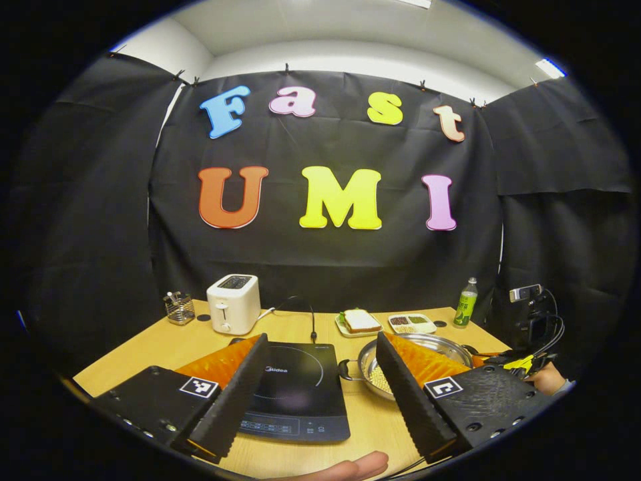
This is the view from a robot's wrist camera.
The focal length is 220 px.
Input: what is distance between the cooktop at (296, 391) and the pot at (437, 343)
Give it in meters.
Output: 0.352 m.
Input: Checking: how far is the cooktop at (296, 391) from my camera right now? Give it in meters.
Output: 0.292 m.
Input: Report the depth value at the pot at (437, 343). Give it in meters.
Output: 0.411 m.
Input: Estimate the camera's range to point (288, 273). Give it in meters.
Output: 0.864 m.
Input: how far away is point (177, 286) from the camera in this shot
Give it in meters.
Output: 0.797 m.
